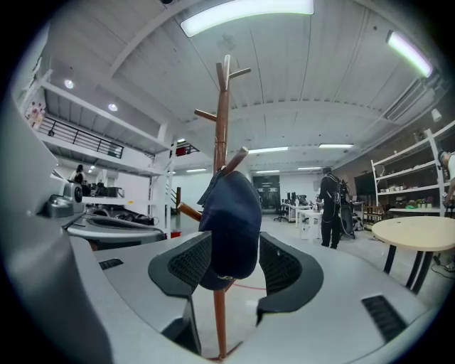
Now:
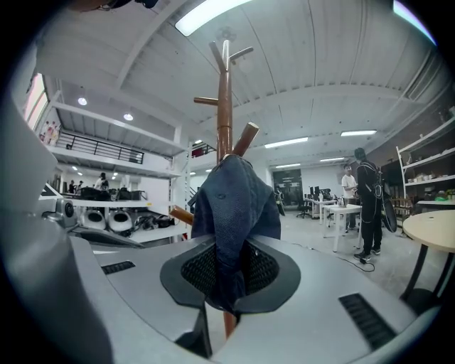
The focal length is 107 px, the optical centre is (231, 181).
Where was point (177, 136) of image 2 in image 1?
[161, 133]
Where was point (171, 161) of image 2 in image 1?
[153, 158]
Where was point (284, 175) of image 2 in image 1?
[264, 181]
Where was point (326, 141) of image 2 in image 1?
[305, 151]
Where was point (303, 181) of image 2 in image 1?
[281, 187]
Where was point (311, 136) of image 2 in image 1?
[291, 146]
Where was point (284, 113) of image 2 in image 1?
[268, 122]
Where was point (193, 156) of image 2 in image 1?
[176, 155]
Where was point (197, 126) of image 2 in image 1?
[182, 125]
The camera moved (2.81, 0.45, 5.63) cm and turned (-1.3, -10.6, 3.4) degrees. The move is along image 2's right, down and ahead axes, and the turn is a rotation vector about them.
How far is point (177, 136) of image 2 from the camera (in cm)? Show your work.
In image 1: (161, 133)
Lens distortion: too large to triangulate
Depth ≈ 200.7 cm
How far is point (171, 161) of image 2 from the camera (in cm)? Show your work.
In image 1: (153, 158)
Lens distortion: too large to triangulate
Depth ≈ 190.3 cm
